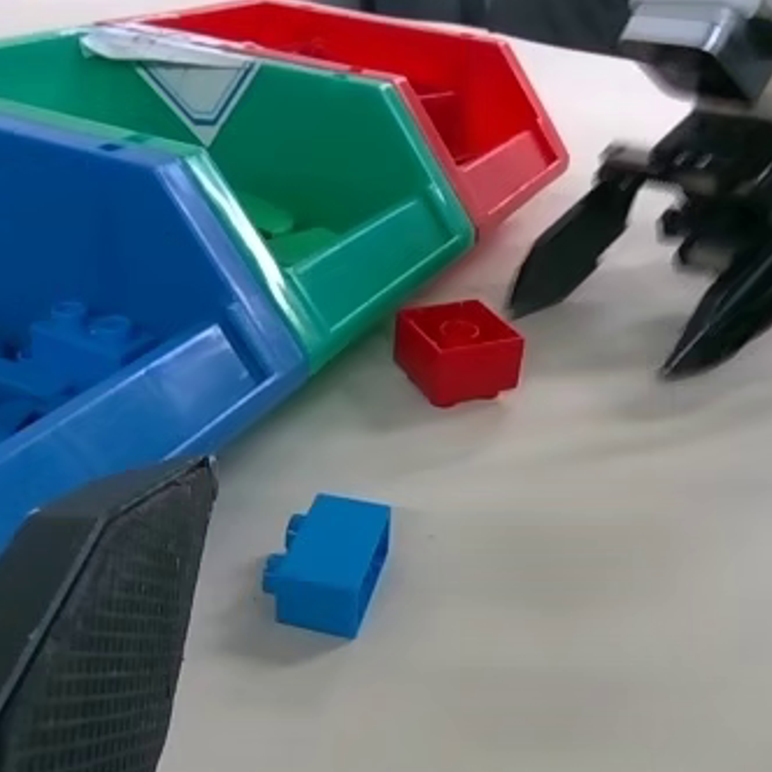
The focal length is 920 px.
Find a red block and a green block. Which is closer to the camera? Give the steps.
Red block: pixel (456, 349), depth ≈ 28.2 cm
Green block: pixel (354, 170), depth ≈ 35.0 cm
Depths: 28.2 < 35.0
Answer: red block
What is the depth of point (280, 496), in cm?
25.1
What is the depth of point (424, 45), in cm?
44.4
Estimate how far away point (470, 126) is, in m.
0.45
